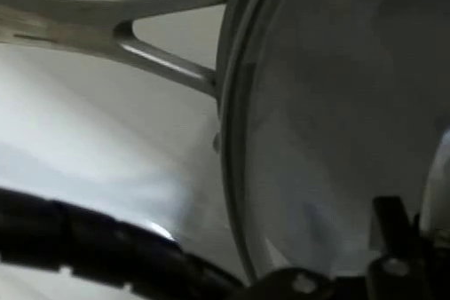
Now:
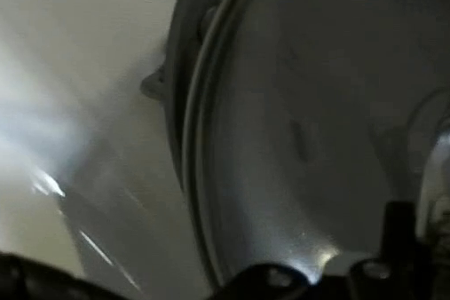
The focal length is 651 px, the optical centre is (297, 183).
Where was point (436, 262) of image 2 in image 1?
on the gripper
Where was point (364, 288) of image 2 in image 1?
on the gripper
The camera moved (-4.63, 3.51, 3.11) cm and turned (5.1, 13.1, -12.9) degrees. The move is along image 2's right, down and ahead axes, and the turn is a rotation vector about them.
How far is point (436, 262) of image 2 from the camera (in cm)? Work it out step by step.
Same point in image 1: it moves with the camera, so can't triangulate
Depth by eye ≈ 14.0 cm
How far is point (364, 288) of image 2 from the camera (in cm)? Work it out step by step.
Same point in image 1: it moves with the camera, so can't triangulate
Depth by eye ≈ 11.8 cm
